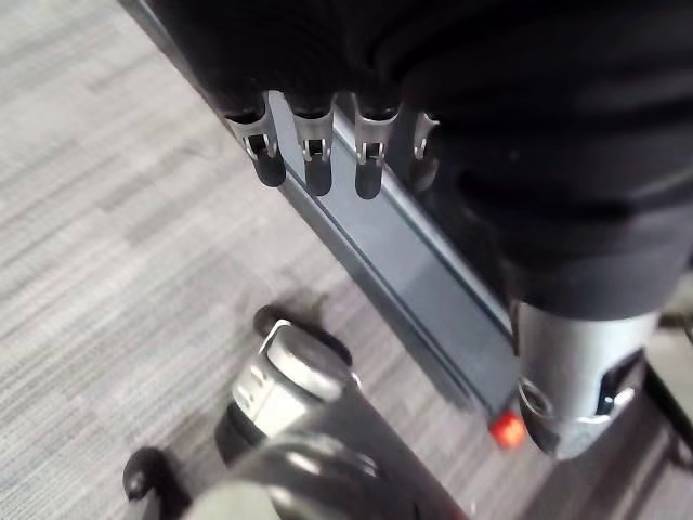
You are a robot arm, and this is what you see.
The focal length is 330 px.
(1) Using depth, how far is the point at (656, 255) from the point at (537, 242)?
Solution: About 1.9 centimetres
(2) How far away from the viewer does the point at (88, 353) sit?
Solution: About 53.8 centimetres
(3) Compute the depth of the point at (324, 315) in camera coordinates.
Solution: About 62.6 centimetres
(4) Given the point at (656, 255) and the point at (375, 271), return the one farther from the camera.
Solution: The point at (375, 271)
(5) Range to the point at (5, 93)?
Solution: About 57.7 centimetres
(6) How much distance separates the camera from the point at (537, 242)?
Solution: About 6.7 centimetres
